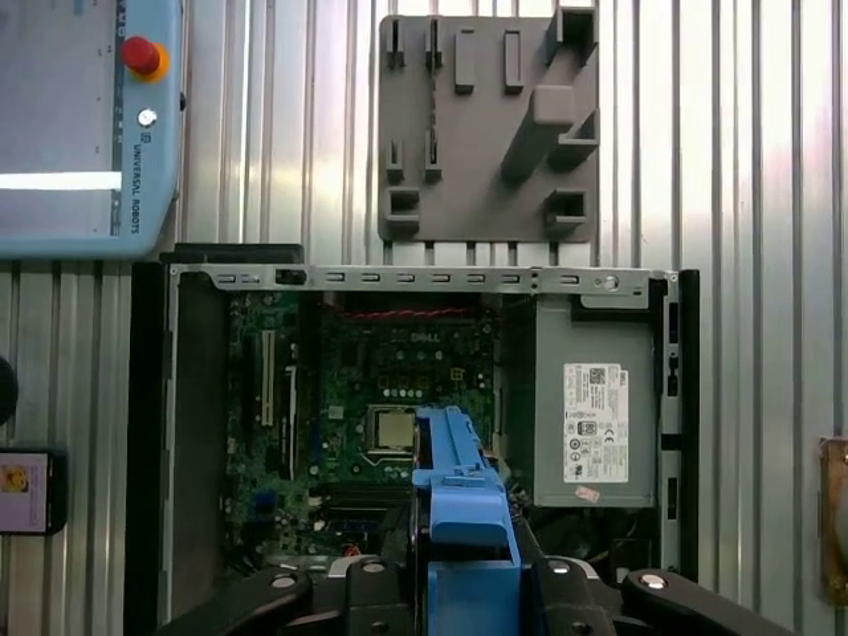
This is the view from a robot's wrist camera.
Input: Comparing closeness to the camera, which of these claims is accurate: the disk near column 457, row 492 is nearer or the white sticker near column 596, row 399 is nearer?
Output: the disk is nearer
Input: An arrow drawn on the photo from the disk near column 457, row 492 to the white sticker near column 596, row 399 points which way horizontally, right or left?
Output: right
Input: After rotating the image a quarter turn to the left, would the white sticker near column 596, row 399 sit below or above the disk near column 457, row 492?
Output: above
